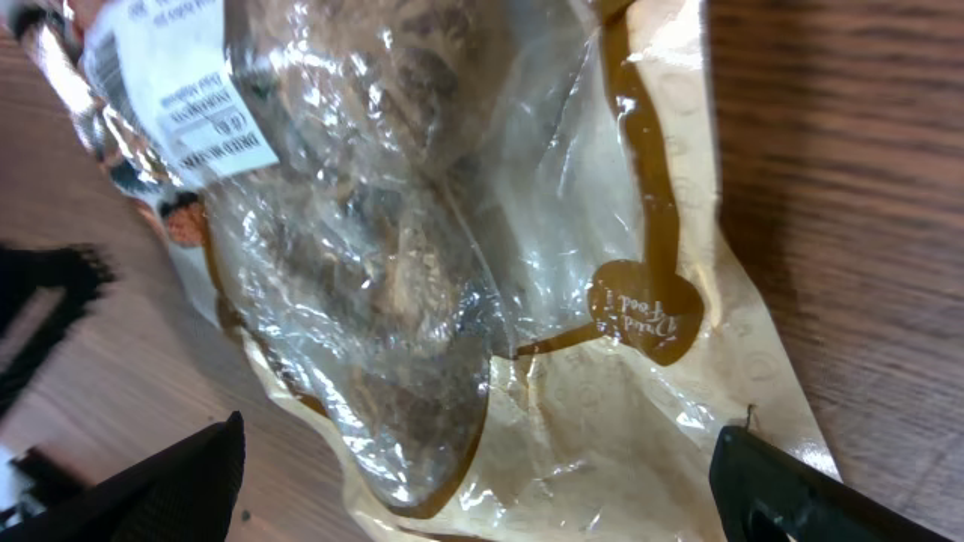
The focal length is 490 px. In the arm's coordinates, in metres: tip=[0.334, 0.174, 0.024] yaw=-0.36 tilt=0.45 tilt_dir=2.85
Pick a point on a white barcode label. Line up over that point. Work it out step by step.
White barcode label: at (155, 70)
Where the gripper would land: (515, 388)
Gap right in the image: about -0.073 m
Gap up in the image: about 0.067 m
Image right, in the arm's axes = (cos(yaw), sin(yaw)) = (cos(-0.36), sin(-0.36)) = (0.936, -0.352)
Image up, in the arm's axes = (-sin(yaw), cos(yaw)) = (0.352, 0.936)
Move = gap right * image right + gap up * image up = -0.073 * (0.936, -0.352) + 0.067 * (0.352, 0.936) = (-0.045, 0.088) m
New position = tip + move = (0.334, 0.174) + (-0.045, 0.088) = (0.289, 0.262) m
Length of the move = sqrt((-0.045)^2 + 0.088^2) = 0.099 m
Lined up to begin with (within 0.02 m)? 0.099 >= 0.02, so no
